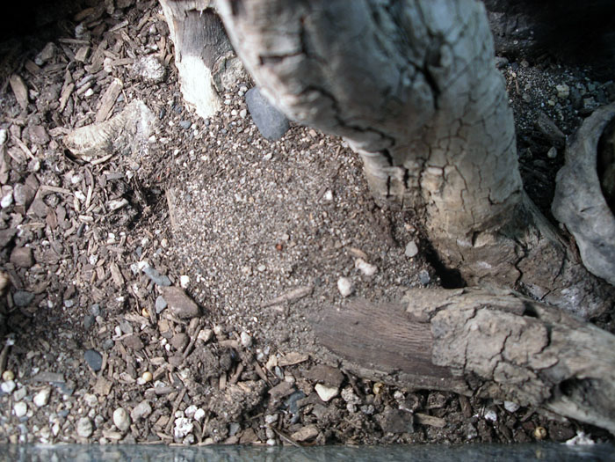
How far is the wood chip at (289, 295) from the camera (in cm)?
25.2
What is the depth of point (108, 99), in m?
0.315
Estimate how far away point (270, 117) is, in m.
0.278
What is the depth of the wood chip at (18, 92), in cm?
32.2
